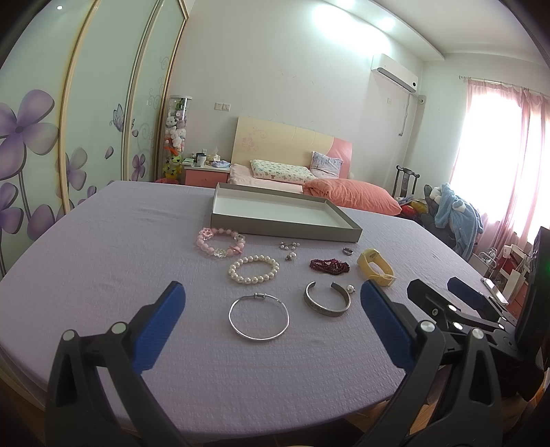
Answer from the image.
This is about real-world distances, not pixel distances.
Q: So how far is the spot at (x=300, y=258) from the spot at (x=292, y=224)? Round it.
A: 3 inches
Q: Tell me how far it is between the spot at (x=102, y=281) and the spot at (x=108, y=126). Round it.
A: 53 inches
Q: Estimate the camera's range to the spot at (x=300, y=258). Round it.
A: 14 inches
